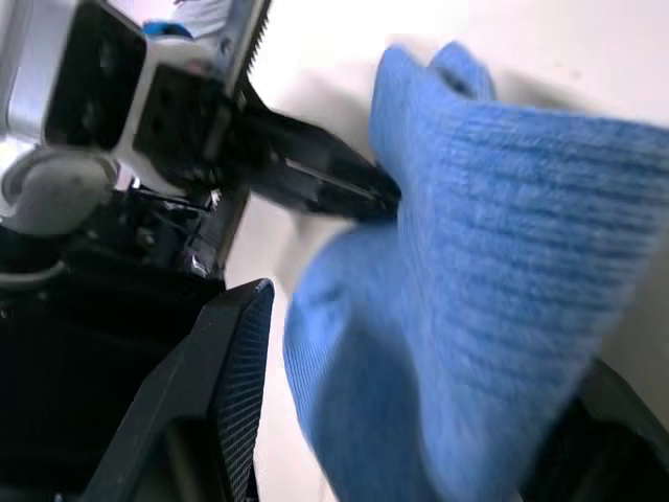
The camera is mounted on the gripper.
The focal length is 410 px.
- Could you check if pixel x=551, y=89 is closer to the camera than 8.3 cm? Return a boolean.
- False
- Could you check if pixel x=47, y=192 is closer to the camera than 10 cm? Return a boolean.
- False
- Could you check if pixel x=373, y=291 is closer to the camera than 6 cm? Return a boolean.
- False
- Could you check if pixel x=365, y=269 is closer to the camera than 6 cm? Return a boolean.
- False
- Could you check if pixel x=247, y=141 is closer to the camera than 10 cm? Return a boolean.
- False
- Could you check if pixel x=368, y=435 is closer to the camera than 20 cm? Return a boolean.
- True
